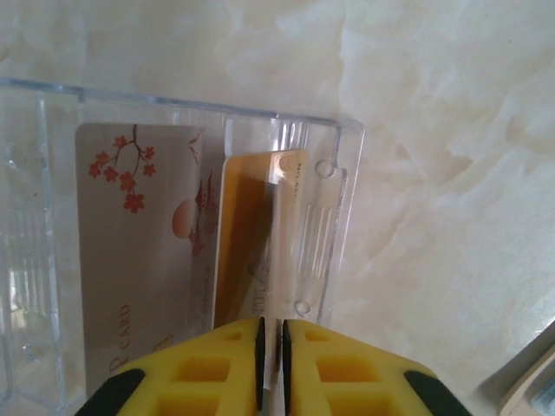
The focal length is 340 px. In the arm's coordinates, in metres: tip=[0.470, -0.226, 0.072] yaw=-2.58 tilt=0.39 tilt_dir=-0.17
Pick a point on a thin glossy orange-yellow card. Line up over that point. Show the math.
Thin glossy orange-yellow card: pixel (252, 234)
Going straight down, the gripper lands at: (311, 269)
Error right in the picture ≈ -0.010 m
Error up in the picture ≈ 0.026 m
Picture right, in the arm's axes = (cos(yaw), sin(yaw)) = (cos(-2.58), sin(-2.58)) = (-0.846, -0.533)
Picture up, in the arm's axes = (-sin(yaw), cos(yaw)) = (0.533, -0.846)
Move = error right × picture right + error up × picture up = -0.010 × (-0.846, -0.533) + 0.026 × (0.533, -0.846) = (0.022, -0.017) m
New position = tip + move = (0.470, -0.226) + (0.022, -0.017) = (0.492, -0.243) m
Distance to move = √(0.022² + (-0.017)²) = 0.028 m
Lined up before the move (within 0.02 m)? 0.028 ≥ 0.02, so no
